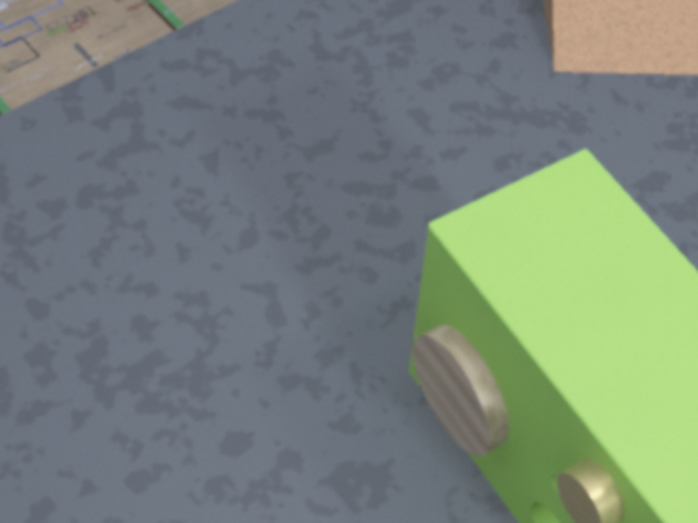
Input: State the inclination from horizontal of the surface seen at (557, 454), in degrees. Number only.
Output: 90
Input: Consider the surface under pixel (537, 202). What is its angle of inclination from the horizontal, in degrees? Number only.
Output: 0
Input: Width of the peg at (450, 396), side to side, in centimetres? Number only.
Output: 3.8
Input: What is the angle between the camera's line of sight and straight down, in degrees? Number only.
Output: 36
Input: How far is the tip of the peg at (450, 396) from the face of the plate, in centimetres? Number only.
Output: 0.7
